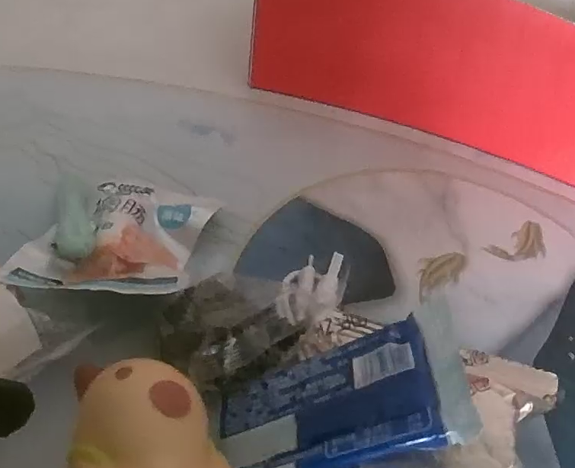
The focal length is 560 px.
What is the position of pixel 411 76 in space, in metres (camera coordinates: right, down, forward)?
(0.078, -0.097, 0.335)

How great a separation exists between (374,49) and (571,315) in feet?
0.603

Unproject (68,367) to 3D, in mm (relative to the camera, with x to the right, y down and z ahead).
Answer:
(-83, 50, 201)

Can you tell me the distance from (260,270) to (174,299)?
0.202 feet

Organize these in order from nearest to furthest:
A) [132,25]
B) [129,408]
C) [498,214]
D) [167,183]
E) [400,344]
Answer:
[129,408], [400,344], [167,183], [498,214], [132,25]

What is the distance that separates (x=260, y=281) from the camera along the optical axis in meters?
0.246

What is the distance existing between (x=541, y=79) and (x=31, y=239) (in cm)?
29.6

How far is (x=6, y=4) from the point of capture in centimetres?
46.3

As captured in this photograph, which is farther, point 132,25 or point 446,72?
point 132,25

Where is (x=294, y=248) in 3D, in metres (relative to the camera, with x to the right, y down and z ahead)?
(0.003, 0.006, 0.267)

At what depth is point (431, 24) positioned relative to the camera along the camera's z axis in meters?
0.307

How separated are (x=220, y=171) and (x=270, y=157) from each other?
3.1 centimetres

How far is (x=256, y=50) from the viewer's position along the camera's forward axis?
1.141 ft

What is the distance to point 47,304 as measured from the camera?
204 mm

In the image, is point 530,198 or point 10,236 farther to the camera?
point 530,198

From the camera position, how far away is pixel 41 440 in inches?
7.00

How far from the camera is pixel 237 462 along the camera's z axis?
0.538 feet

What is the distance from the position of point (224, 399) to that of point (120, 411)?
6.6cm

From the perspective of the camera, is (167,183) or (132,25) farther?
(132,25)

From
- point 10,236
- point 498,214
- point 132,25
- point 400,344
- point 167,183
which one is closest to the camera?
point 400,344

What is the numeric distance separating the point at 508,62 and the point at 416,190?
0.099 m

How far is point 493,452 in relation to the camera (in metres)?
0.152

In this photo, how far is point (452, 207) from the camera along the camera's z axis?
31.1 centimetres
